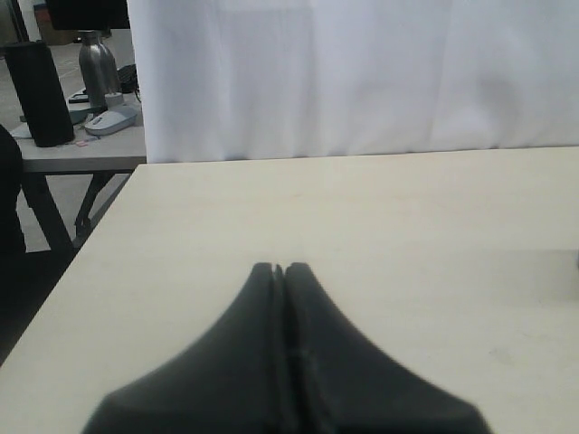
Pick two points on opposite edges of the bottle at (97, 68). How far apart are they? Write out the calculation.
Physical size ≈ 6.4 cm
Endpoints: (82, 72), (114, 65)
Size in the image = √((114 - 82)² + (72 - 65)²) = 33 px
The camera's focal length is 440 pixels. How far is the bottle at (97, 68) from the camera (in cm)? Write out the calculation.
Depth = focal length · physical size / size in the image = 440 · 6.4 / 33 = 85.3 cm
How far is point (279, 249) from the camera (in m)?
0.475
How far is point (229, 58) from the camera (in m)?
0.604
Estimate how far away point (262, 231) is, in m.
0.508
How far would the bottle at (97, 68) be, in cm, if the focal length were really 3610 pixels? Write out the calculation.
Depth = focal length · physical size / size in the image = 3610 · 6.4 / 33 = 700.1 cm
